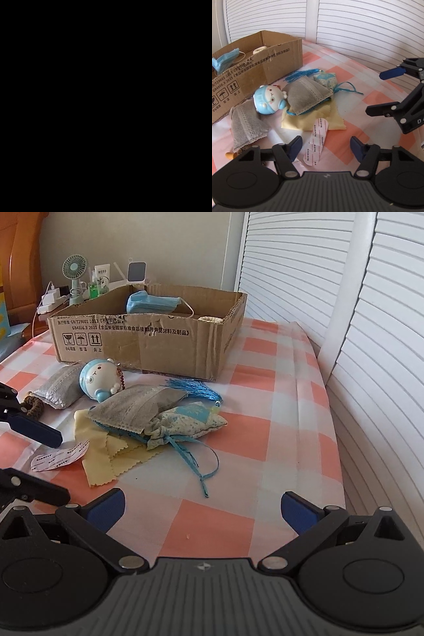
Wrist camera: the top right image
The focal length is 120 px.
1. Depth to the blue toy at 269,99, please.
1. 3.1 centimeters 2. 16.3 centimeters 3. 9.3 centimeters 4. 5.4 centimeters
2. 16.3 centimeters
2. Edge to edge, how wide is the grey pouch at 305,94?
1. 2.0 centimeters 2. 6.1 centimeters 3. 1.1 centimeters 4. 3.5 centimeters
2. 6.1 centimeters
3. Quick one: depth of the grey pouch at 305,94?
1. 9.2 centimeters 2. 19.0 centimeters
2. 19.0 centimeters
